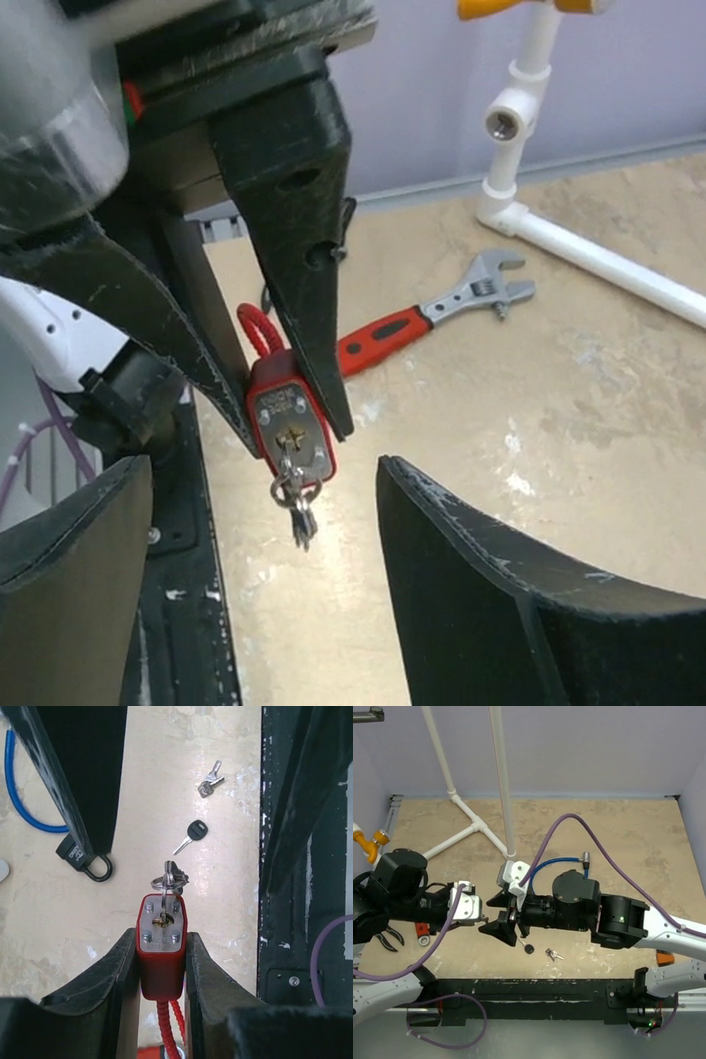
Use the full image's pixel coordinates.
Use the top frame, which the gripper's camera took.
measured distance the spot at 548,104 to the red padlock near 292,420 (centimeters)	67.3
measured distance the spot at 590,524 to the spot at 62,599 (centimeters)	50.5
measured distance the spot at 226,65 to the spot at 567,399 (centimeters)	52.5
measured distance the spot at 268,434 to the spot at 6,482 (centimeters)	42.4
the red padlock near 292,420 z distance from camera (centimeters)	17.5
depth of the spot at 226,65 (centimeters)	10.6
